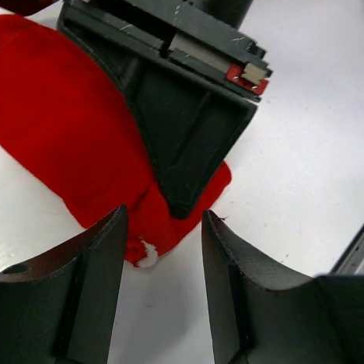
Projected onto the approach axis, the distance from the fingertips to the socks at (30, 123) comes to 62 millimeters.
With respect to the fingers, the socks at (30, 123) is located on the left.
